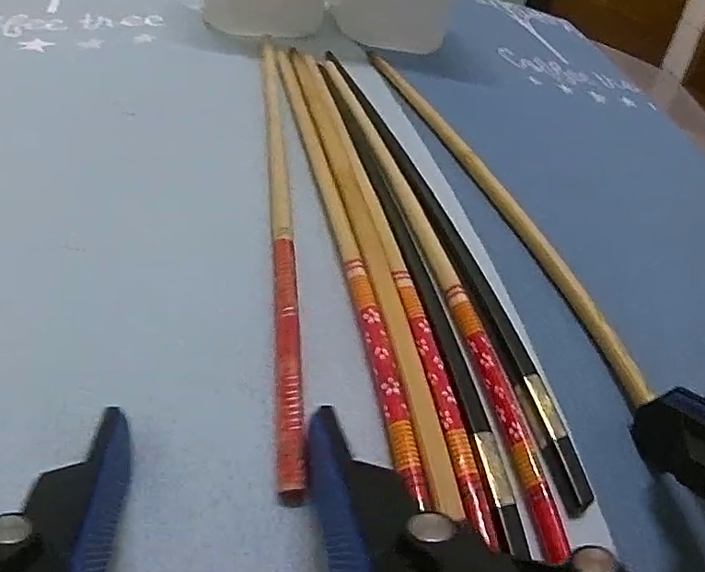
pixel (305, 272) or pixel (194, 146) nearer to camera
Pixel (305, 272)
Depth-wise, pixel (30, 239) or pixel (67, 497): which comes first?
Pixel (67, 497)
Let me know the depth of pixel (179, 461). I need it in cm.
12 cm
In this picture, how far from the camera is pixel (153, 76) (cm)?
23 cm
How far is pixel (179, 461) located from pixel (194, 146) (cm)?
12 cm
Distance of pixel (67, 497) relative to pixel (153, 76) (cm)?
20 cm
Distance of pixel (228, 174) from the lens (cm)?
19 cm
